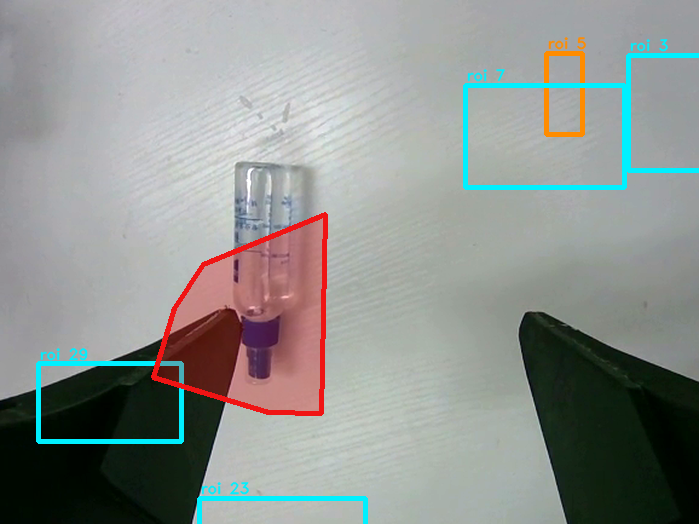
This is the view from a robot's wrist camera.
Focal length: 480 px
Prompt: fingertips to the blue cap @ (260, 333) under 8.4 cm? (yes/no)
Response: No

